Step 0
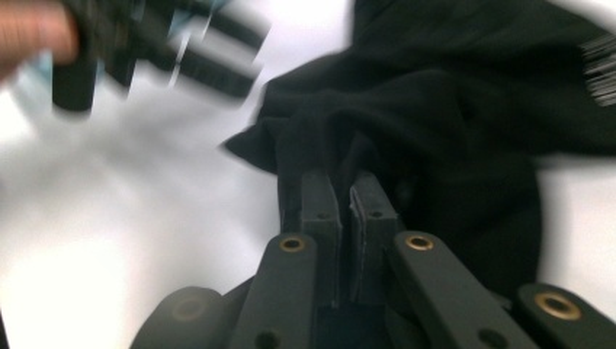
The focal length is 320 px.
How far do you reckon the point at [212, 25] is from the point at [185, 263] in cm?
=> 16.5 cm
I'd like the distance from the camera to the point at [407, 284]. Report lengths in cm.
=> 6.2 cm
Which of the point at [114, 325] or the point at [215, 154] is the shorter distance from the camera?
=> the point at [114, 325]
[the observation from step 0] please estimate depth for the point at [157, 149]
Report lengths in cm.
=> 25.6 cm
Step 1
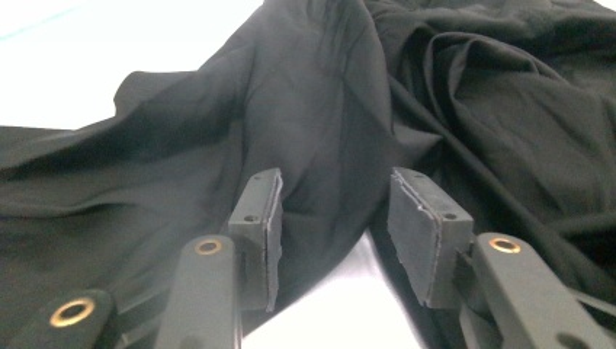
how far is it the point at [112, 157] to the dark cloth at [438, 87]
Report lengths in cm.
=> 15.5 cm
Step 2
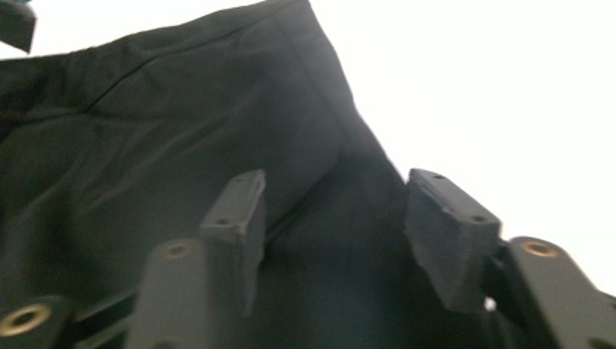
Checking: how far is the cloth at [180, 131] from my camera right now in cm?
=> 18.0 cm
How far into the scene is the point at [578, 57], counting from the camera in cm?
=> 18.6 cm
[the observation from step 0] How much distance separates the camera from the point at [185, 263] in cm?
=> 19.6 cm
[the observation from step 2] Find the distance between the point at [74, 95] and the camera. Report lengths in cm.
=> 21.0 cm
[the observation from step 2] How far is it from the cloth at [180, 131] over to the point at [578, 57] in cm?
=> 23.8 cm
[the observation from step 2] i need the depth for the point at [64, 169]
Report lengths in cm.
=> 18.3 cm
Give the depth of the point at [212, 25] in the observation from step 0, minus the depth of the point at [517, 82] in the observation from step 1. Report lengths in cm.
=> 8.4 cm
